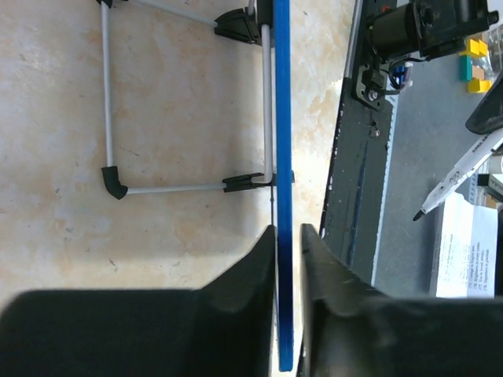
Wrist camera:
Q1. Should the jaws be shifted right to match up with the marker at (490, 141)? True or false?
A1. True

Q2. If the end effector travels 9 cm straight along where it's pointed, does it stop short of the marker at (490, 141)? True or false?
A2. False

